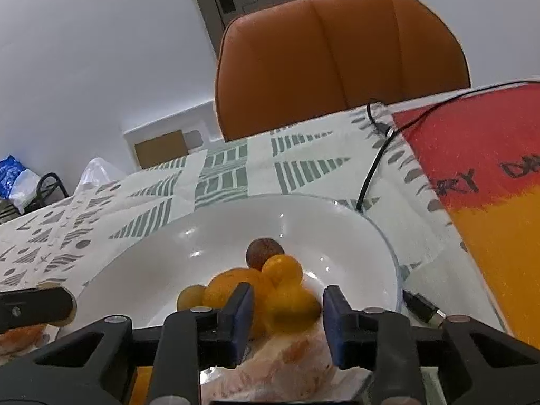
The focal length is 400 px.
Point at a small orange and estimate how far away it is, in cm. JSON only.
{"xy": [282, 268], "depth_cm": 22.0}
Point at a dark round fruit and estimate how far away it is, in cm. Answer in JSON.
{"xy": [262, 249], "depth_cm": 24.8}
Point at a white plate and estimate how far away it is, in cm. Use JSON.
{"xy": [338, 246], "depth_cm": 22.7}
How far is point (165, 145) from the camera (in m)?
1.692
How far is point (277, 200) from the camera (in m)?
0.271
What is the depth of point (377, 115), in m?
0.444
